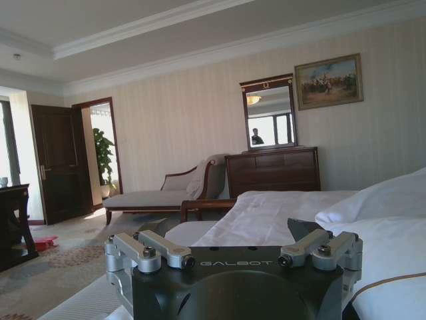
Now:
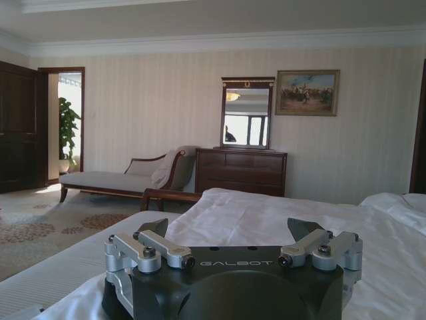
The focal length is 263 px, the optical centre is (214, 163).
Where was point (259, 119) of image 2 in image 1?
[284, 117]
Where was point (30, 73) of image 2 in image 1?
[66, 111]
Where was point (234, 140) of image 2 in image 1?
[262, 142]
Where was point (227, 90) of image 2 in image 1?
[247, 94]
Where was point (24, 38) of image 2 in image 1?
[58, 81]
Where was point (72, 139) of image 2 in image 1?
[109, 164]
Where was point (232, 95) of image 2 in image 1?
[253, 98]
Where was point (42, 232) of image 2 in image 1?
[95, 254]
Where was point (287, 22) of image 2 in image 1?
[297, 17]
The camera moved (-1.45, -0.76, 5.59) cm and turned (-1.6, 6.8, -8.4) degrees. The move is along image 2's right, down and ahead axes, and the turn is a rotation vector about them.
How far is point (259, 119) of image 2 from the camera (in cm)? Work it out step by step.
Match in image 1: (284, 117)
Lens distortion: small
Without the rotation = (284, 117) rotated by (1.6, -6.8, 8.4) degrees = (258, 119)
Shift in x = 258 - 259 = -1 px, too small to triangulate
Depth by eye ~ 362.7 cm
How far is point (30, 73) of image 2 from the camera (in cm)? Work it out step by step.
Match in image 1: (66, 111)
Lens distortion: small
Without the rotation = (66, 111) rotated by (1.6, -6.8, 8.4) degrees = (31, 74)
Shift in x = 31 - 30 = 1 px, too small to triangulate
Depth by eye ~ 424.9 cm
